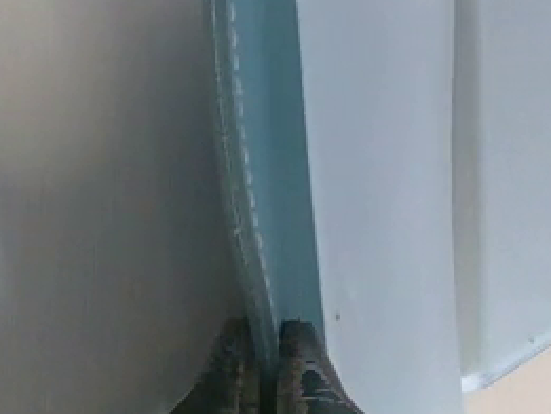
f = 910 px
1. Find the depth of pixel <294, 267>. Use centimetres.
13.3
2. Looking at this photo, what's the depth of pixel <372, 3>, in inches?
5.4
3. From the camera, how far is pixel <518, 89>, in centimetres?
18.2
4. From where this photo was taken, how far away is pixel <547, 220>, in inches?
7.8
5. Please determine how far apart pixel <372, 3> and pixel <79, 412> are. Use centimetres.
7.4
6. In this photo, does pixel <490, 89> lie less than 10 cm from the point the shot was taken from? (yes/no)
no
